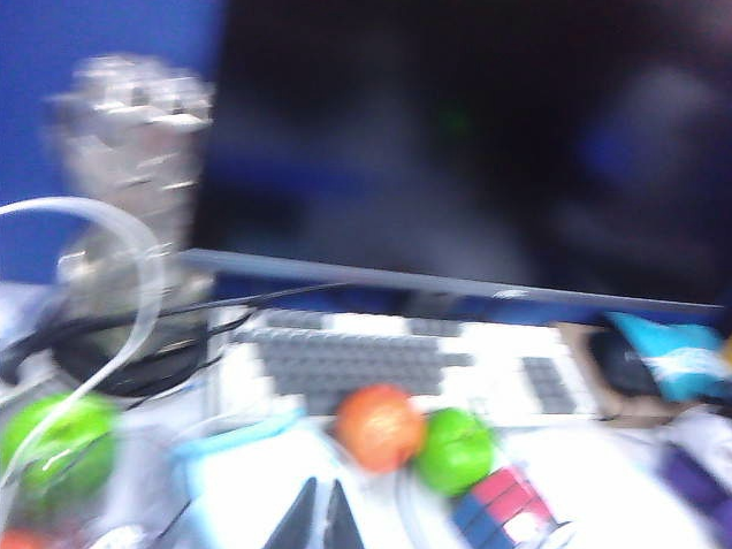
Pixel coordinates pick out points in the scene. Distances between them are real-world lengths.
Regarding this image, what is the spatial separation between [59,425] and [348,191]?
10.37 inches

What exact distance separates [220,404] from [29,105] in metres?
0.292

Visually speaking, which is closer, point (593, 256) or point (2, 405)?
point (2, 405)

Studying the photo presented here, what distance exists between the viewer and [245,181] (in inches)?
14.43

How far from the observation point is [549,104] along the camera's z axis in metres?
0.377

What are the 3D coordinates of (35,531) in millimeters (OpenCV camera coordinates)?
(-212, 164, 336)

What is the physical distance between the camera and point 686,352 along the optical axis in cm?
73.1

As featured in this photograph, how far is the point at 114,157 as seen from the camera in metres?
0.387

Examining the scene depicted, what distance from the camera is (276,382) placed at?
0.510 metres

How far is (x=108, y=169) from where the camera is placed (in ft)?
1.286

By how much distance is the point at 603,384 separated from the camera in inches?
27.27

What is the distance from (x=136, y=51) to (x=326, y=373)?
0.330 meters

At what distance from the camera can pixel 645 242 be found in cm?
50.7

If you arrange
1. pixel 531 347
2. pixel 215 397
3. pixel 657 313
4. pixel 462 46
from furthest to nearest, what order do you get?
1. pixel 657 313
2. pixel 531 347
3. pixel 215 397
4. pixel 462 46

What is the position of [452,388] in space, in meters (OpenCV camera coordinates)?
(0.096, 0.126, 0.578)

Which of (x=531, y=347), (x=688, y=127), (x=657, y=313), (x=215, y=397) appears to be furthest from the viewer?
(x=657, y=313)

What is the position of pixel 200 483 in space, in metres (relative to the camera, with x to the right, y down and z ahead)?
(-0.127, 0.162, 0.407)

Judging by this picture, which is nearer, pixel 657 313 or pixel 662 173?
pixel 662 173

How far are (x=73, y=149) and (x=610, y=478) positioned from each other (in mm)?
617

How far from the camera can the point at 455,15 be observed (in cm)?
32.1

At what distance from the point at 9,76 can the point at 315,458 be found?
1.279 feet

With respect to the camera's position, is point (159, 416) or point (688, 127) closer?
point (688, 127)
